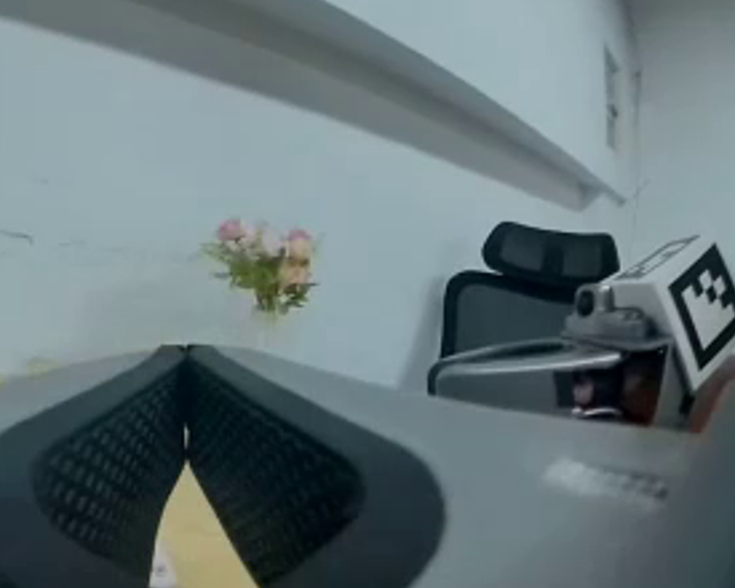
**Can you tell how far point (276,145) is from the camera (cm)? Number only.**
79.3

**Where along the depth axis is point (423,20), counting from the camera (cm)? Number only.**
81.5

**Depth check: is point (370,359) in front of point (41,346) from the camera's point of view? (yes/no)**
no

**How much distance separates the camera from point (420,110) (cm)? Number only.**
114.8

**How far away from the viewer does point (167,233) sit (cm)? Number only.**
66.2

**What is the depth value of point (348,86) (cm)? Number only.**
91.1

